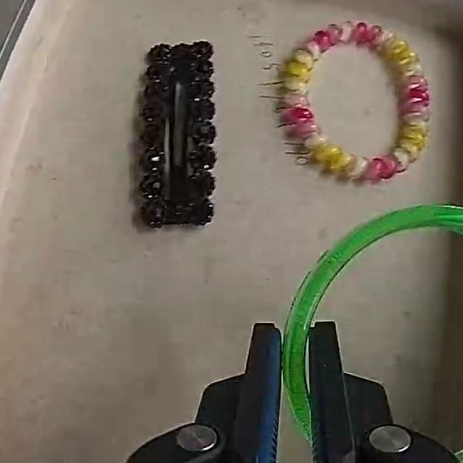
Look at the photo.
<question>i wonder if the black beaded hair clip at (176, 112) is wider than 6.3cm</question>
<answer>no</answer>
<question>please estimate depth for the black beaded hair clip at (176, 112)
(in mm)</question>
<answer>202mm</answer>
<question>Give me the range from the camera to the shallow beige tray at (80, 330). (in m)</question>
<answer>0.184m</answer>
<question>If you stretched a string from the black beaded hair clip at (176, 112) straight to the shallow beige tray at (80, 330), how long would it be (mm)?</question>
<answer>95mm</answer>
